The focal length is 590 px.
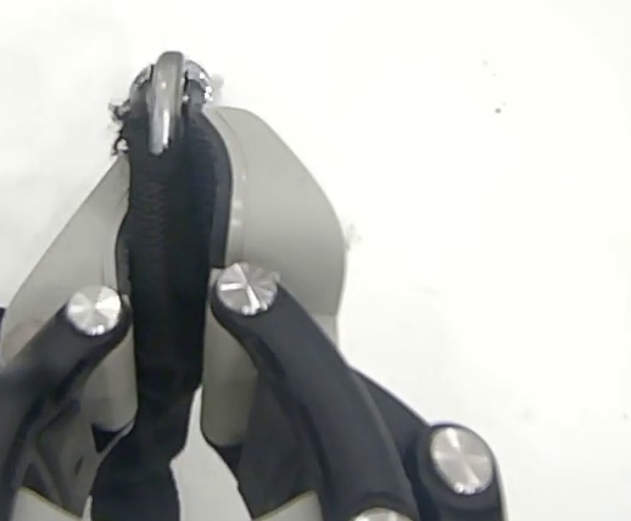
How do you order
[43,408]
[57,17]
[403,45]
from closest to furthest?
[43,408], [57,17], [403,45]

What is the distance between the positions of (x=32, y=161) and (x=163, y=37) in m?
0.07

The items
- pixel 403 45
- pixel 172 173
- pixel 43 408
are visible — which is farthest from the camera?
pixel 403 45

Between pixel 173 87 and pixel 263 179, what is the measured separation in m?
0.03

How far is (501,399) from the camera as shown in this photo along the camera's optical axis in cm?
20.2

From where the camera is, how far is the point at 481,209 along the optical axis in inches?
8.61

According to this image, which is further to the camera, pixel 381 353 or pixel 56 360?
pixel 381 353

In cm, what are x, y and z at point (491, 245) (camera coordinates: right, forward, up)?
(5.7, 21.6, 0.6)

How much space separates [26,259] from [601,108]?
0.722ft

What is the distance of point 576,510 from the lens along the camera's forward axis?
0.655 feet

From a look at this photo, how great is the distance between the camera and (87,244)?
0.310 feet

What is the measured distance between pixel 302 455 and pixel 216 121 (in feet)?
0.19

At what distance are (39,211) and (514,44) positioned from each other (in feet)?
0.64

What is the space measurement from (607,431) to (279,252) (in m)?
0.16

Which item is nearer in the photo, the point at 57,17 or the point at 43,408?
the point at 43,408

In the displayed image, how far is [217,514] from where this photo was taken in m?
0.17

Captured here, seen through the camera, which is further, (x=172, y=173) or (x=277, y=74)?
(x=277, y=74)

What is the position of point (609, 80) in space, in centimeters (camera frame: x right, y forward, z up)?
(11.5, 24.8, 7.1)

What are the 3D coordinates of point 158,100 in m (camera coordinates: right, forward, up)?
(-0.029, 0.100, 0.028)

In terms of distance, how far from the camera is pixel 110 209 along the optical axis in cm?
10.0

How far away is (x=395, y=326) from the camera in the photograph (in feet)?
0.65

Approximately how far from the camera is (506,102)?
23.4 cm

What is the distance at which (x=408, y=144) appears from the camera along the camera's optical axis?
0.22m
